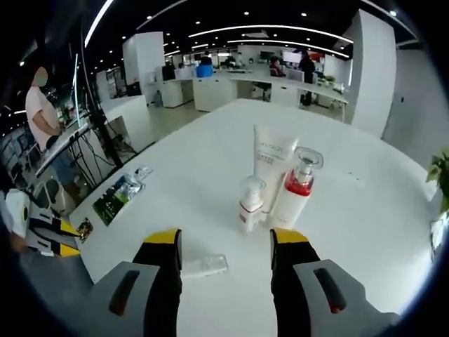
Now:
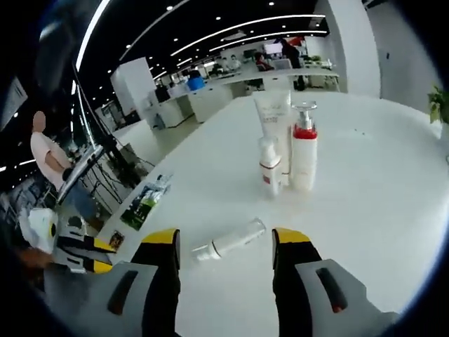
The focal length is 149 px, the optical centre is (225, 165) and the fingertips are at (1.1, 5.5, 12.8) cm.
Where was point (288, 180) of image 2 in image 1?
[266, 218]
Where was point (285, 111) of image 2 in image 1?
[284, 156]
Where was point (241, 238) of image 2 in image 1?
[202, 270]
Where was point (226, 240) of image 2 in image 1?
[189, 267]
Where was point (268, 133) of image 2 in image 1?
[258, 171]
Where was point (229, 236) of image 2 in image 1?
[191, 263]
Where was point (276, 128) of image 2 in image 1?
[268, 169]
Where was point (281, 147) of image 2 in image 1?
[267, 192]
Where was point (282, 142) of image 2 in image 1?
[270, 187]
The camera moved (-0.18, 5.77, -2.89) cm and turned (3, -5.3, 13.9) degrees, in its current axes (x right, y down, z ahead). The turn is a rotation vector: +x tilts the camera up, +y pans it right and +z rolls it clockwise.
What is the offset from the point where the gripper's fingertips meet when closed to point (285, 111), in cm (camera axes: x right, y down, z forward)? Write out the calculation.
Same point in image 1: (284, 156)
Lens distortion: too large to triangulate
Estimated depth ≈ 19.5 cm
Right of the camera ≈ 8.7 cm
Down from the camera ≈ -7.8 cm
Offset = (right, down, depth) - fingertips = (8.7, -7.8, 19.5) - (1.1, 5.5, 12.8) = (7.6, -13.3, 6.7) cm
Between the fingers? no
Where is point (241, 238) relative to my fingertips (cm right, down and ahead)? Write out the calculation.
Same point in image 1: (202, 270)
Lens distortion: too large to triangulate
Estimated depth ≈ 19.6 cm
Right of the camera ≈ 2.3 cm
Down from the camera ≈ 10.6 cm
Offset = (right, down, depth) - fingertips = (2.3, 10.6, 19.6) - (1.1, 5.5, 12.8) = (1.2, 5.1, 6.8) cm
Between the fingers? no
